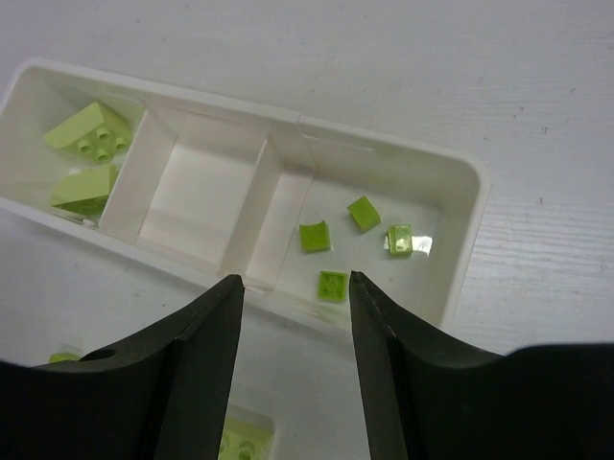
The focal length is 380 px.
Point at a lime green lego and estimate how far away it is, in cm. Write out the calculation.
Position in the image: (363, 213)
Endpoints: (356, 202), (372, 226)
Size in pixels = sqrt((372 - 356)^2 + (226 - 202)^2) = 29 px
Actual size ≈ 1.8 cm
Depth = focal length * actual size / size in pixels = 380 * 1.8 / 29 = 23.6 cm
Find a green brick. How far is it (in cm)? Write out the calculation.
Position in the image: (314, 235)
Endpoints: (300, 238), (328, 234)
Size in pixels = sqrt((328 - 300)^2 + (238 - 234)^2) = 28 px
Actual size ≈ 1.8 cm
Depth = focal length * actual size / size in pixels = 380 * 1.8 / 28 = 24.4 cm
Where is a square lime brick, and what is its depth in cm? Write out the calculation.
Position in the image: (333, 283)
Endpoints: (331, 300), (333, 272)
Size in pixels = sqrt((333 - 331)^2 + (300 - 272)^2) = 28 px
Actual size ≈ 1.7 cm
Depth = focal length * actual size / size in pixels = 380 * 1.7 / 28 = 23.1 cm
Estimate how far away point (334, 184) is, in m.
0.24
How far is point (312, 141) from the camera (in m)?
0.21
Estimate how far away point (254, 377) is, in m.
0.23
